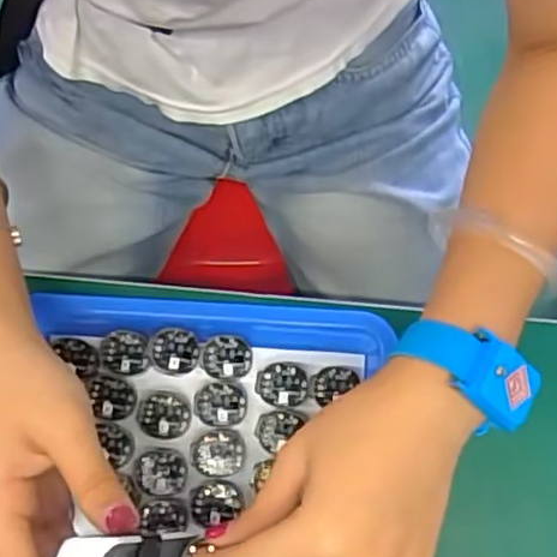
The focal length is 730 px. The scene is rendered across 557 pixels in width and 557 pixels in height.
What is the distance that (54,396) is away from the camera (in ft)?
1.044

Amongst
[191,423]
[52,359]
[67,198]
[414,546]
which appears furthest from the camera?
[67,198]

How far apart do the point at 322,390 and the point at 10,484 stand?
0.558 feet

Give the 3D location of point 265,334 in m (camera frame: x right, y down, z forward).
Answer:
(-0.007, 0.032, 0.412)

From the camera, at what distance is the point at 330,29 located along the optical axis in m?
0.468

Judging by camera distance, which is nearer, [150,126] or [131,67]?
[131,67]

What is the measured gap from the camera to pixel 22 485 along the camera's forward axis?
0.299 m

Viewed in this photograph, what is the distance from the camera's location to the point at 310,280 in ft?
2.056

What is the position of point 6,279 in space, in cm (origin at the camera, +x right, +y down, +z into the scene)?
(-13.2, 0.0, 35.4)

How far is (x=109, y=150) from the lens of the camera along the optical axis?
0.547 meters

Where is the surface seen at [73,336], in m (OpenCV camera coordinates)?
(-0.116, 0.033, 0.412)

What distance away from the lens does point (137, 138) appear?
1.780 feet

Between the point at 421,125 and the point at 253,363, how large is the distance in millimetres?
261

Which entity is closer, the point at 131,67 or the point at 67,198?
the point at 131,67

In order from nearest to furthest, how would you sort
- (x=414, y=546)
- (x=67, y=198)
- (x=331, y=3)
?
(x=414, y=546)
(x=331, y=3)
(x=67, y=198)

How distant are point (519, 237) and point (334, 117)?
0.225m

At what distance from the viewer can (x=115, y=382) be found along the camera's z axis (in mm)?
405

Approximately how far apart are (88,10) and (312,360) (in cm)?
26.3

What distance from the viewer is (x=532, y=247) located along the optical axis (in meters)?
0.319

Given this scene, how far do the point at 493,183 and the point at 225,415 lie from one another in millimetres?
188

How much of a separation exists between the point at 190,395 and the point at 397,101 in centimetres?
28.3

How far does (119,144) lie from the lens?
0.546m

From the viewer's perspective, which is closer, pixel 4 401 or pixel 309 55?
pixel 4 401
